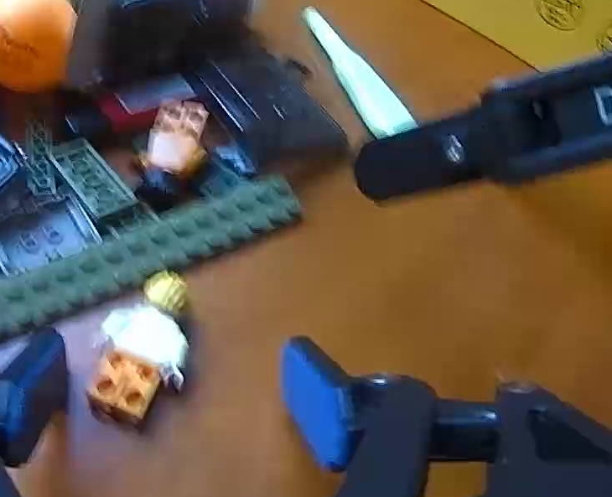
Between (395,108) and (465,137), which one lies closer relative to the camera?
(465,137)

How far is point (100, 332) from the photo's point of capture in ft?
0.558

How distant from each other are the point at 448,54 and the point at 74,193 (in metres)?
0.217

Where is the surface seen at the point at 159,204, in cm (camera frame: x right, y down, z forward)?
(-4.8, -1.4, 20.1)

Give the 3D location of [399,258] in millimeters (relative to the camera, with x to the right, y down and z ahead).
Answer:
(33, 4, 218)

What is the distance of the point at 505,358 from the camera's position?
0.200 metres

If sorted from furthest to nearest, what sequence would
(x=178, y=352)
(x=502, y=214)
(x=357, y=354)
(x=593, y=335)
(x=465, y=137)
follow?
(x=502, y=214) > (x=593, y=335) > (x=357, y=354) > (x=178, y=352) > (x=465, y=137)

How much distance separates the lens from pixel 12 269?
171mm

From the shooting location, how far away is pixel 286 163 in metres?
0.226

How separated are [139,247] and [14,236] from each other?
0.130 ft

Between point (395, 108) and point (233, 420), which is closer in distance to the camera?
point (233, 420)

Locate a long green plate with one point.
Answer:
(136, 251)

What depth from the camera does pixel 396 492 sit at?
0.237 feet

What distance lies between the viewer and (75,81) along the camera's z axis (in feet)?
0.695

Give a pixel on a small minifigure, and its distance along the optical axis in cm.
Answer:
(142, 352), 16.0 cm

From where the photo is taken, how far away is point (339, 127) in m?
0.242

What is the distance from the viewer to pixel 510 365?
199 millimetres

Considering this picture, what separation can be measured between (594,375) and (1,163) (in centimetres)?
21.3

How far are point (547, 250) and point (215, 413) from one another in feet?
0.486
